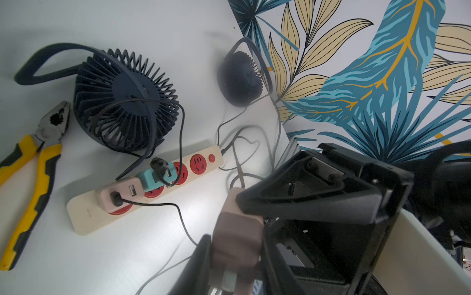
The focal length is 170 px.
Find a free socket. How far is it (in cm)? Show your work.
Position in the image: (198, 163)
Edge pixels: (198, 154), (198, 174)
Size in the image = 174 - 154 = 20 px
True size ≈ 3.6 cm
Distance from the camera = focal length × true size / size in the image = 170 × 3.6 / 20 = 30.6 cm
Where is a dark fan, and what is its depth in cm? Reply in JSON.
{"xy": [122, 96], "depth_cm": 21.6}
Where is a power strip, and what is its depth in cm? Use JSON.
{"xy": [84, 218], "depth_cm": 19.4}
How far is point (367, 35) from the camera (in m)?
0.468
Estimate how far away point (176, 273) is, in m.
0.280
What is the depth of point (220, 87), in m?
0.450
